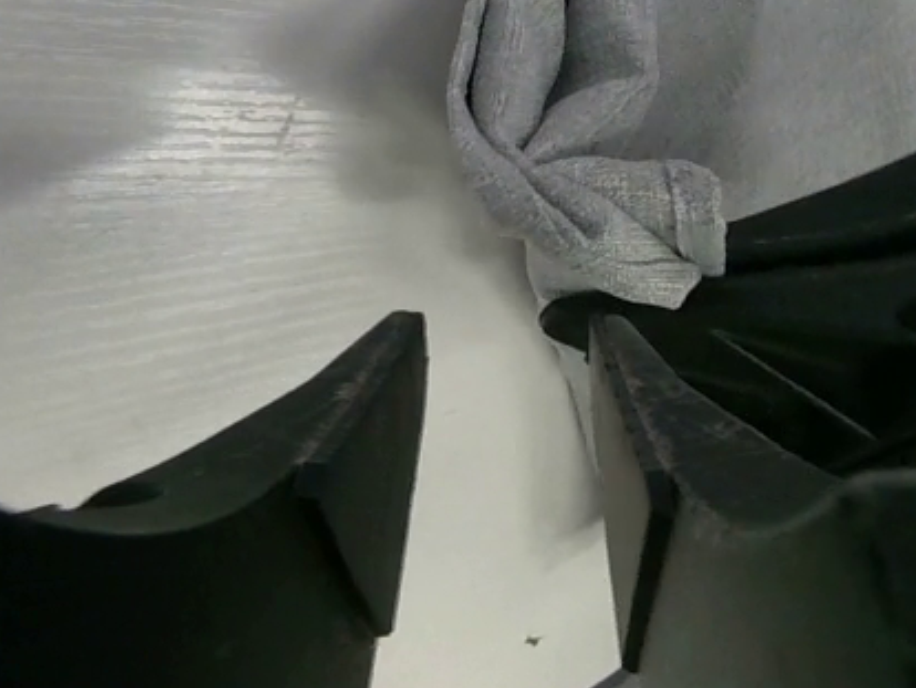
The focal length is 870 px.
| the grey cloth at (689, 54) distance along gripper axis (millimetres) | 121 |
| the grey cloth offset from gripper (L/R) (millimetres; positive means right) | 51 |
